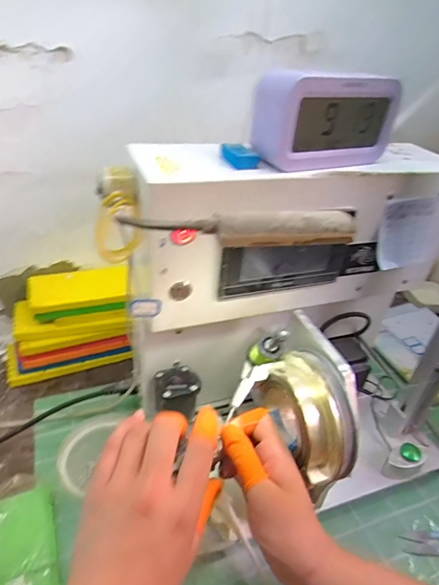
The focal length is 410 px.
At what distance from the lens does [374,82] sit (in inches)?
13.86

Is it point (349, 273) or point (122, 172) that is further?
point (349, 273)

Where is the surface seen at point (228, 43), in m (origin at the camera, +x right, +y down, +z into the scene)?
(0.013, -0.332, 0.544)

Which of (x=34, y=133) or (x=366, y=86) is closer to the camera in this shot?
(x=366, y=86)

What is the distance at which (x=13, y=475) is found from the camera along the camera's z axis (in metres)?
0.468

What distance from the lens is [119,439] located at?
1.029ft

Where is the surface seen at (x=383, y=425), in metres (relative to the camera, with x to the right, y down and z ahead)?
(0.221, 0.179, 0.547)

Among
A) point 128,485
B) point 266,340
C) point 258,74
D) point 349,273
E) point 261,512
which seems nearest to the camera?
point 128,485

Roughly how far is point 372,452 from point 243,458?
25.6cm

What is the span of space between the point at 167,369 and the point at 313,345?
0.179 m

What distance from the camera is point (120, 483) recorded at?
0.292 meters

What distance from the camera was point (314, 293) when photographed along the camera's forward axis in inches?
17.63

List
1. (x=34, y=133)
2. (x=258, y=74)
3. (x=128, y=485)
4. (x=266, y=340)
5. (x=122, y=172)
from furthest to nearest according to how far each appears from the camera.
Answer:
(x=258, y=74) > (x=34, y=133) > (x=266, y=340) > (x=122, y=172) > (x=128, y=485)

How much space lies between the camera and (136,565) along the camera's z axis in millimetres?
272

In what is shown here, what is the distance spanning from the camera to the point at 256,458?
351mm

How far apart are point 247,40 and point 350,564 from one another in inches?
23.06

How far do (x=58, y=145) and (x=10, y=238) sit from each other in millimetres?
146

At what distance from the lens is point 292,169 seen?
36.2 centimetres

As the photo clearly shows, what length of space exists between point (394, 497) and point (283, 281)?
30.2cm

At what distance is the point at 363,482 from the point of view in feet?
1.580

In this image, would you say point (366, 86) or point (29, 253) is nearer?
point (366, 86)

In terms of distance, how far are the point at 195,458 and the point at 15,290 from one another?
0.440 metres

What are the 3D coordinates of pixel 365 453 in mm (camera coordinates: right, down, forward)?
(186, 205, 520)
